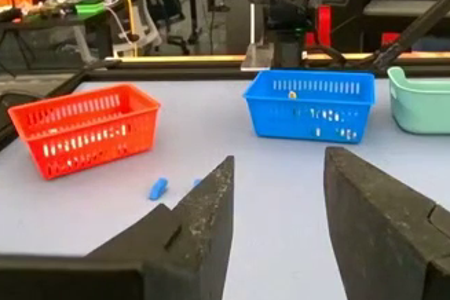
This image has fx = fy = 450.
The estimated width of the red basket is 5.5 inches.
